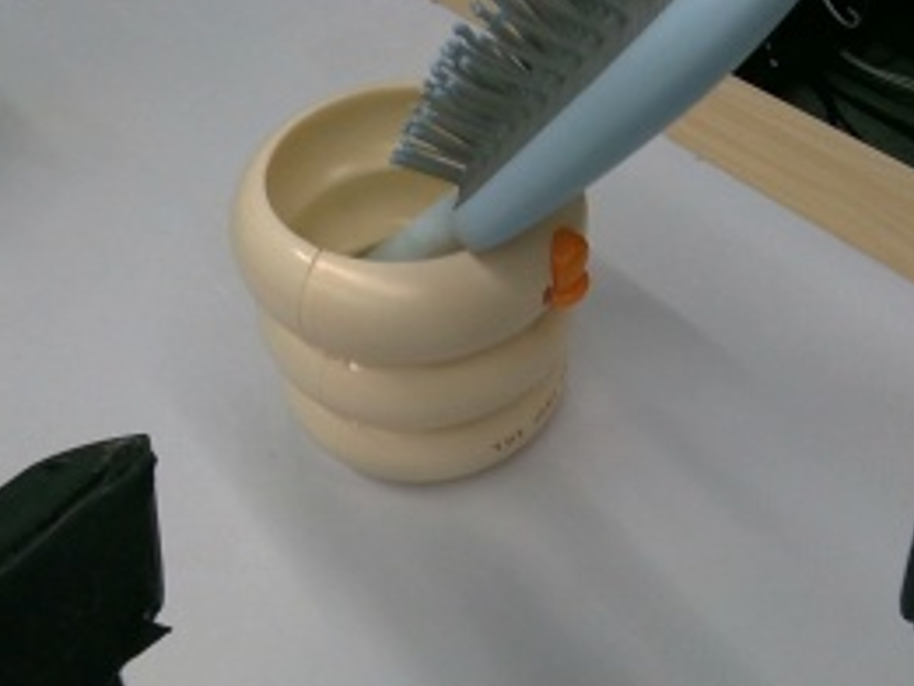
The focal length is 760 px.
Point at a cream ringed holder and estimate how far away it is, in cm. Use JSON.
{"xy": [414, 288], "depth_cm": 19.0}
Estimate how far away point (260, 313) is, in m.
0.231
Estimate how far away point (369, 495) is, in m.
0.264
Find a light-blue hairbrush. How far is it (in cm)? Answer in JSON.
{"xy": [590, 99], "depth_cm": 12.8}
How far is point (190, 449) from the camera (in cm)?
27.7
